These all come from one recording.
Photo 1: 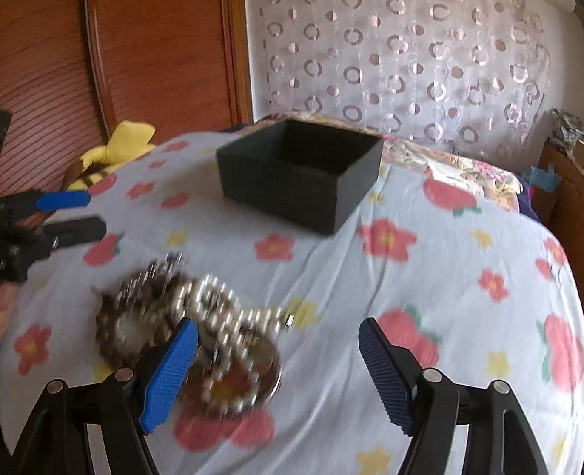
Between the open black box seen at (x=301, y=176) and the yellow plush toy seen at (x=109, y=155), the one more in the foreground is the open black box.
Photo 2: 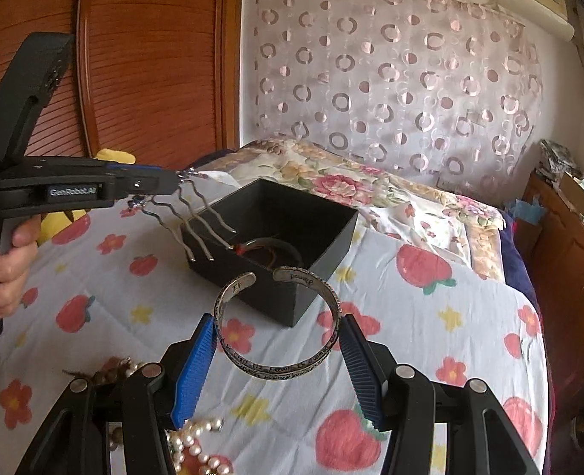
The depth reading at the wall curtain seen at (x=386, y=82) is 156 cm.
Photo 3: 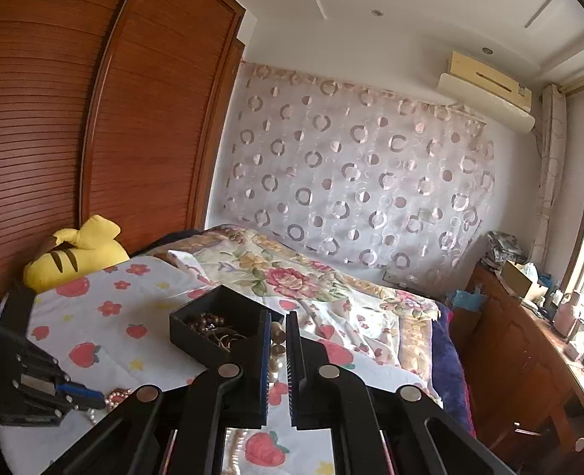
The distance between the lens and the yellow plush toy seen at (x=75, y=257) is 59 cm.
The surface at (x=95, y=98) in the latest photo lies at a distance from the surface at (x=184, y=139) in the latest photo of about 58 cm.
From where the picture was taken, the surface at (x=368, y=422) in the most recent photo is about 5 cm away.
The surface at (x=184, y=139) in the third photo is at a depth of 118 cm.
